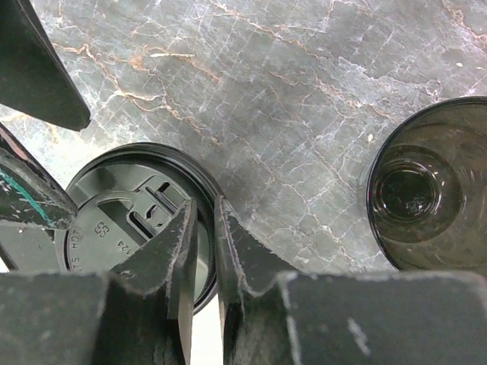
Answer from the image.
Ignoring left-right and up-down, how far ahead of the fingers along the approach axis is the black cup (mm)?
52
side-to-side offset of the black cup from fingertips
(in mm) Use signs: + is right.
+161
